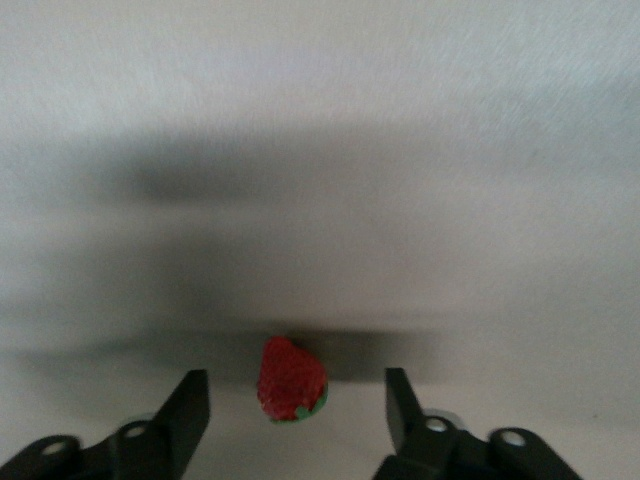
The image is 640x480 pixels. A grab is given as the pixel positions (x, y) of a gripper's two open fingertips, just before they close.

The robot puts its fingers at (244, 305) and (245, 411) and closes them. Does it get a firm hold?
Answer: No

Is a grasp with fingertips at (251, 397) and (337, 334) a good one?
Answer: Yes

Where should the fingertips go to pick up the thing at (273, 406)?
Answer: [[241, 346], [352, 390]]

